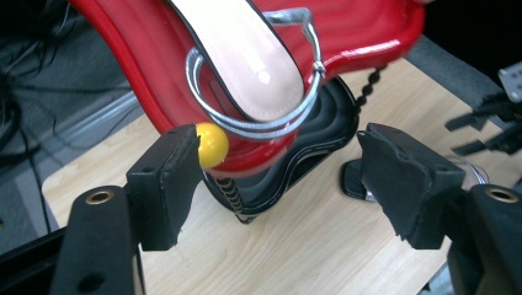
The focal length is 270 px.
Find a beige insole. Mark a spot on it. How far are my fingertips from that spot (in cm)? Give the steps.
Where the fingertips would meet: pixel (284, 152), depth ≈ 11.2 cm
Beige insole: pixel (252, 62), depth ≈ 17.3 cm
Forward = object depth − fingertip depth = 17.3 − 11.2 = 6.1 cm
Right of the fingertips ≈ -1.5 cm
Down from the fingertips ≈ -5.8 cm
Straight-line distance = √(forward² + right² + down²) = √(6.1² + (-1.5)² + (-5.8)²) = 8.5 cm
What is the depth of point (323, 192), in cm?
50.9
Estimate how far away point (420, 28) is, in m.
0.258
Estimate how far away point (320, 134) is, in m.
0.437
